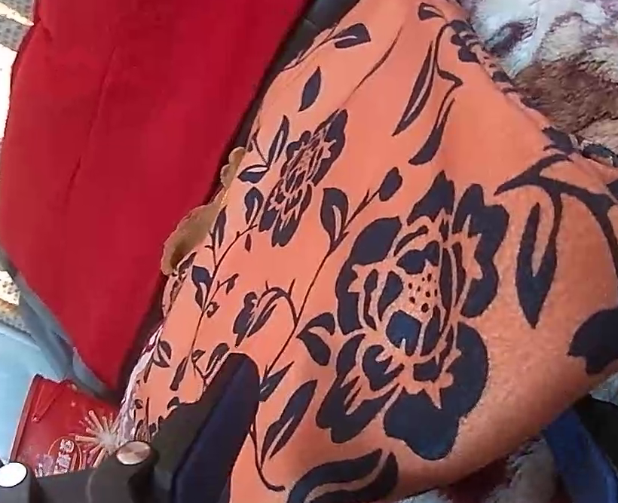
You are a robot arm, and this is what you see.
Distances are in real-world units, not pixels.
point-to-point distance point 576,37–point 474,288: 9.4 centimeters
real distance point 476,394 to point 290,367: 7.8 centimeters
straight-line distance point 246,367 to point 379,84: 11.3 centimeters
